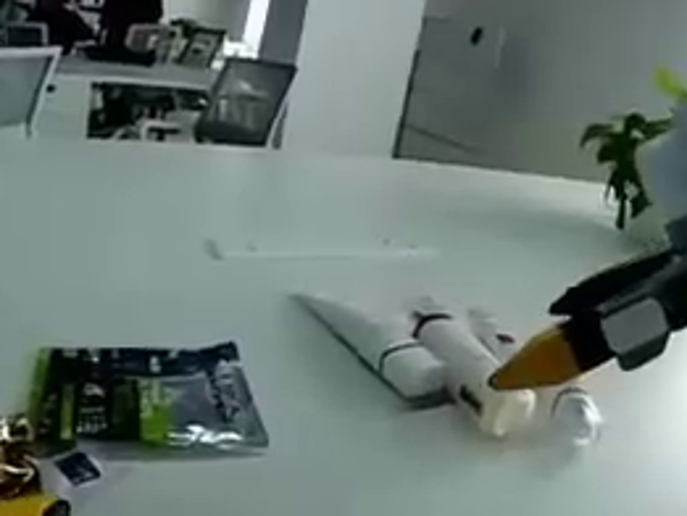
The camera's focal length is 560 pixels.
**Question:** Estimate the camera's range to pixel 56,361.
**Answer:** About 36.9 cm.

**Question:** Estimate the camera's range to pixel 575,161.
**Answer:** About 299.3 cm.

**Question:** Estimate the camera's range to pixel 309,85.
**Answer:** About 300.9 cm.

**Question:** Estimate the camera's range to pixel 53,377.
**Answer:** About 35.3 cm.

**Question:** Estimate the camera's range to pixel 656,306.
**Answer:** About 24.6 cm.

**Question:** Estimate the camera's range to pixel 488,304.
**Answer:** About 61.7 cm.

